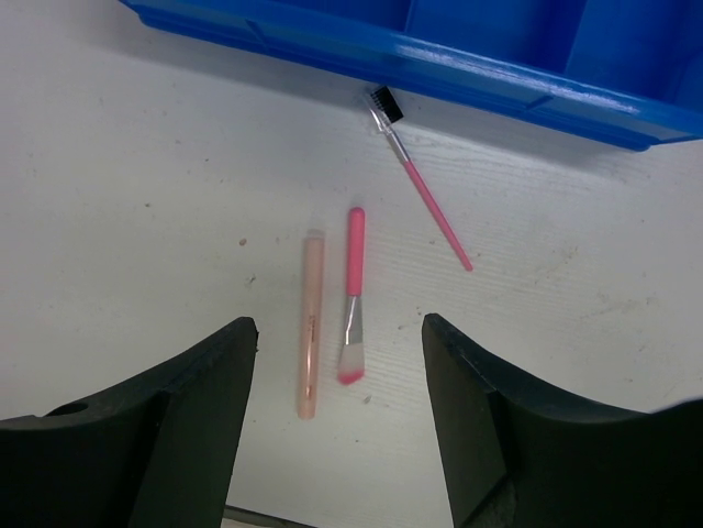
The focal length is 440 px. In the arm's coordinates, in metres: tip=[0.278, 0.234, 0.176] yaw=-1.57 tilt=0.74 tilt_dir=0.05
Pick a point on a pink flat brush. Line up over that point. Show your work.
Pink flat brush: at (353, 292)
Where the gripper would land: (357, 266)
Offset right in the picture ≈ -0.003 m
Offset up in the picture ≈ -0.018 m
Picture right, in the arm's axes = (cos(yaw), sin(yaw)) = (cos(-1.57), sin(-1.57)) = (0.001, -1.000)
Picture up, in the arm's axes = (-sin(yaw), cos(yaw)) = (1.000, 0.001)
Move = offset right × picture right + offset up × picture up = -0.003 × (0.001, -1.000) + (-0.018) × (1.000, 0.001) = (-0.018, 0.003) m
Target = tip + move = (0.278, 0.234) + (-0.018, 0.003) = (0.260, 0.237) m
Length of the move = √((-0.018)² + 0.003²) = 0.018 m
Lined up already (within 0.02 m)? 0.018 < 0.02, so yes
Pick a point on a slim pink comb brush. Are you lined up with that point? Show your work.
Slim pink comb brush: at (423, 193)
Where the gripper would land: (357, 266)
Offset right in the picture ≈ 0.044 m
Offset up in the picture ≈ 0.048 m
Picture right, in the arm's axes = (cos(yaw), sin(yaw)) = (cos(-1.57), sin(-1.57)) = (0.001, -1.000)
Picture up, in the arm's axes = (-sin(yaw), cos(yaw)) = (1.000, 0.001)
Move = offset right × picture right + offset up × picture up = 0.044 × (0.001, -1.000) + 0.048 × (1.000, 0.001) = (0.048, -0.044) m
Target = tip + move = (0.278, 0.234) + (0.048, -0.044) = (0.326, 0.190) m
Length of the move = √(0.048² + (-0.044)²) = 0.065 m
Lined up (within 0.02 m)? 0.065 ≥ 0.02, so no
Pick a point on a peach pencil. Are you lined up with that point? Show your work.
Peach pencil: at (311, 325)
Where the gripper would land: (357, 266)
Offset right in the picture ≈ -0.033 m
Offset up in the picture ≈ -0.042 m
Picture right, in the arm's axes = (cos(yaw), sin(yaw)) = (cos(-1.57), sin(-1.57)) = (0.001, -1.000)
Picture up, in the arm's axes = (-sin(yaw), cos(yaw)) = (1.000, 0.001)
Move = offset right × picture right + offset up × picture up = -0.033 × (0.001, -1.000) + (-0.042) × (1.000, 0.001) = (-0.042, 0.033) m
Target = tip + move = (0.278, 0.234) + (-0.042, 0.033) = (0.236, 0.267) m
Length of the move = √((-0.042)² + 0.033²) = 0.053 m
Lined up (within 0.02 m)? 0.053 ≥ 0.02, so no
